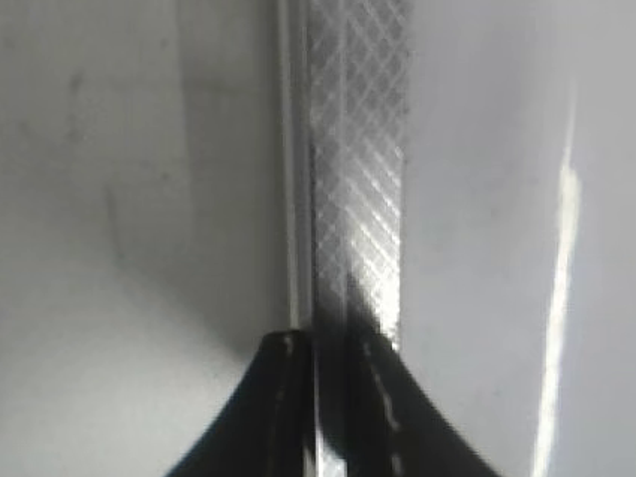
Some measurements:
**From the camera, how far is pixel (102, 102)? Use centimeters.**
around 10.4 cm

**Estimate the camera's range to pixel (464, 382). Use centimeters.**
around 14.2 cm

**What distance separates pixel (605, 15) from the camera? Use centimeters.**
around 11.9 cm

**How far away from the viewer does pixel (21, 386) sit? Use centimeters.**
around 11.8 cm

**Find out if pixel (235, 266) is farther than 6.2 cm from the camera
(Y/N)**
Y

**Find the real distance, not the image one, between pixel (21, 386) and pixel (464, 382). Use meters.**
around 0.078 m

